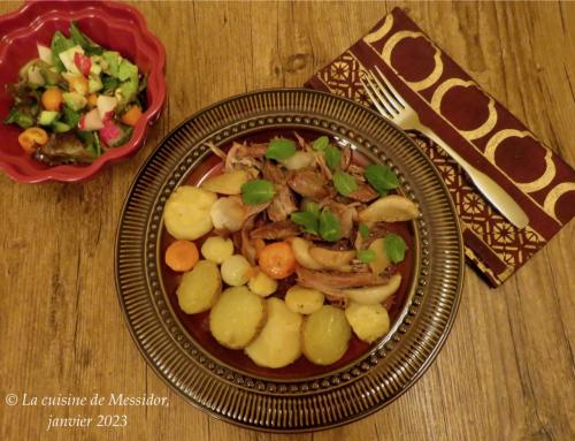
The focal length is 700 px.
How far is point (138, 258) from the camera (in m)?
0.552
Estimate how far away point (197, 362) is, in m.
0.532
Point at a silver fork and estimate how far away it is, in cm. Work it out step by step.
Location: (413, 122)
Endpoints: (362, 76), (527, 223)
Span in the image = sqrt((527 - 362)^2 + (223 - 76)^2) = 221 px
True span ≈ 18.6 cm
Distance = focal length * true span / span in the image = 700 * 18.6 / 221 = 58.9 cm
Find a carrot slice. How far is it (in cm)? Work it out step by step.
Location: (277, 260)
Endpoints: (266, 245), (289, 274)
Span in the image = sqrt((289 - 266)^2 + (274 - 245)^2) = 37 px
True span ≈ 2.8 cm
Distance = focal length * true span / span in the image = 700 * 2.8 / 37 = 53.0 cm
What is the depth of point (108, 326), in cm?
57.1
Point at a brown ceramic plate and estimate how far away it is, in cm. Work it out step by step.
Location: (301, 379)
Endpoints: (132, 185), (432, 355)
Span in the image = sqrt((432 - 132)^2 + (355 - 185)^2) = 345 px
True span ≈ 26.6 cm
Distance = focal length * true span / span in the image = 700 * 26.6 / 345 = 54.0 cm
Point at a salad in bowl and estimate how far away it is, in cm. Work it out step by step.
Location: (76, 100)
Endpoints: (17, 139), (131, 62)
Span in the image = sqrt((131 - 17)^2 + (139 - 62)^2) = 138 px
True span ≈ 11.2 cm
Distance = focal length * true span / span in the image = 700 * 11.2 / 138 = 56.8 cm
